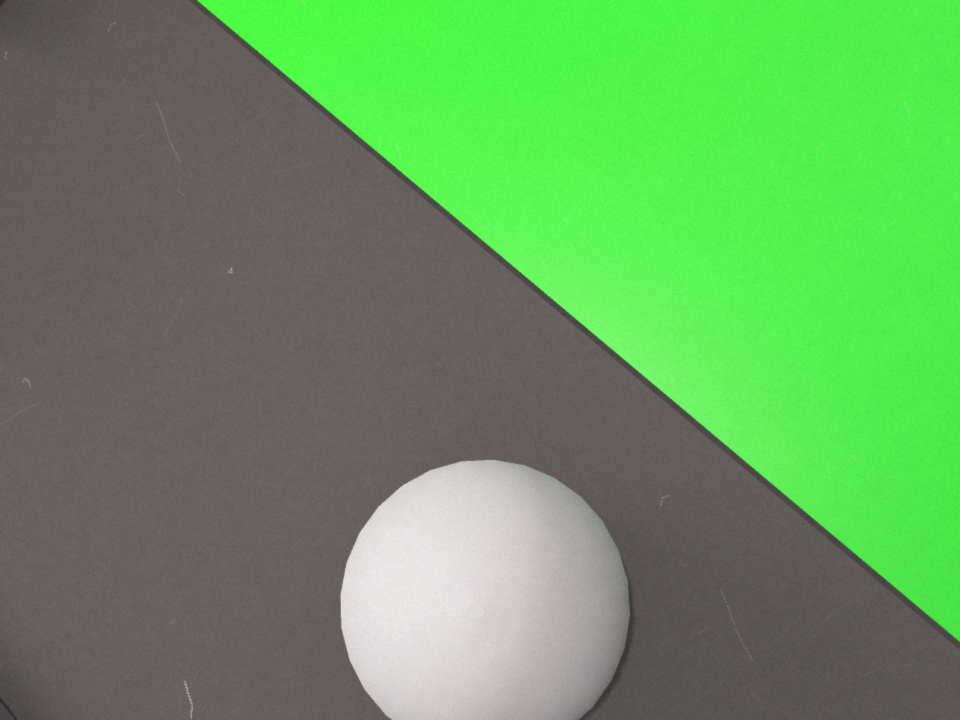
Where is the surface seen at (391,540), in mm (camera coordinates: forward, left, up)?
(274, 20, -40)

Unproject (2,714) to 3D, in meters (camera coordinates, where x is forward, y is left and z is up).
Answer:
(0.325, 0.126, -0.094)

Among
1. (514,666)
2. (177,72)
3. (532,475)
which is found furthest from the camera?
(177,72)

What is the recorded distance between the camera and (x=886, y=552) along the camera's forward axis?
124.1 centimetres

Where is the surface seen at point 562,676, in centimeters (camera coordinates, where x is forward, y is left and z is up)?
(26.5, -1.8, -6.8)

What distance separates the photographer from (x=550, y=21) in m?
1.350

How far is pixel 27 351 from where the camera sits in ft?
1.136

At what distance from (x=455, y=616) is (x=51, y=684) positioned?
0.135 m

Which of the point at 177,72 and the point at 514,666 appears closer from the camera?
the point at 514,666

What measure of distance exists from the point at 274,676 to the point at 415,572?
84 mm

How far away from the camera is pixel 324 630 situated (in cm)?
32.9

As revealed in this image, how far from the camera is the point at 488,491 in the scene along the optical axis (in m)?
0.275

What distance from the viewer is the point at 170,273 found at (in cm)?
34.7

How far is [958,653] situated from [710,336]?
38.59 inches

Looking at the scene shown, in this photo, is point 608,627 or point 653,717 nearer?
point 608,627

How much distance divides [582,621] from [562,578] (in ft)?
0.034

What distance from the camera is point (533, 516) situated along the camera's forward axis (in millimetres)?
271

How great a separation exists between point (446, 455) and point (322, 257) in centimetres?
6.6

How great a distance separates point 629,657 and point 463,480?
0.079 meters

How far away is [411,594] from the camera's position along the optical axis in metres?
0.264

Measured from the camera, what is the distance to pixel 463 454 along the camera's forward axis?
0.334m

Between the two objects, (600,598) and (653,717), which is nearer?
(600,598)

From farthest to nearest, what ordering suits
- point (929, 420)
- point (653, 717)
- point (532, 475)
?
point (929, 420) → point (653, 717) → point (532, 475)
